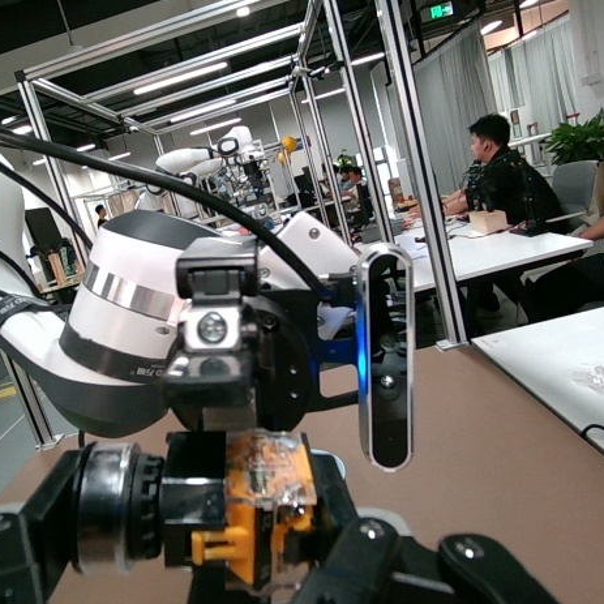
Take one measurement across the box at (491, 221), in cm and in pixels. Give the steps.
Physical size ≈ 18.5 cm
Opposite edges: (470, 223), (506, 221)
Size in pixels = √((506 - 470)² + (223 - 221)²) = 36 px
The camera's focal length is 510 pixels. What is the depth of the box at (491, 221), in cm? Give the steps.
Depth = focal length · physical size / size in pixels = 510 · 18.5 / 36 = 262.1 cm
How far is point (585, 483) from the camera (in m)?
0.711
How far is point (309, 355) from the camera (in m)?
0.234
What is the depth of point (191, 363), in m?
0.134
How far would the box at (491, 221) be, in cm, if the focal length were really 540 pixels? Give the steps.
Depth = focal length · physical size / size in pixels = 540 · 18.5 / 36 = 277.5 cm
